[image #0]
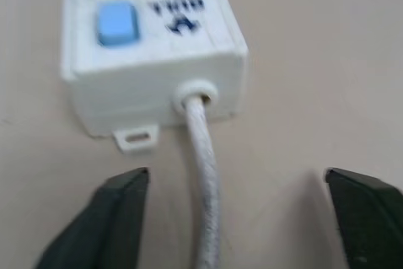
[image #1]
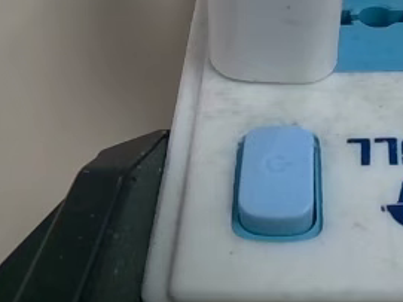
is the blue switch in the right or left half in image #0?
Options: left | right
left
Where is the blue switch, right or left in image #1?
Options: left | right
right
